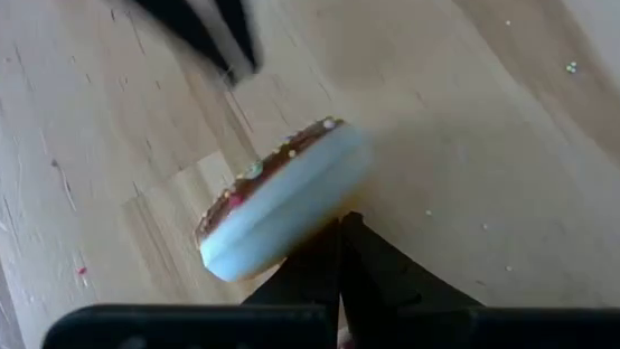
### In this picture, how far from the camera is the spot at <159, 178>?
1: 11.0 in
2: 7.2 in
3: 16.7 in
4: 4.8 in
4

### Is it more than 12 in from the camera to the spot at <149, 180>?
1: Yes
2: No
2

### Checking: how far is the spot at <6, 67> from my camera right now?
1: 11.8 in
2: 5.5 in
2

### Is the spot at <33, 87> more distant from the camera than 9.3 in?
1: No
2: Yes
1

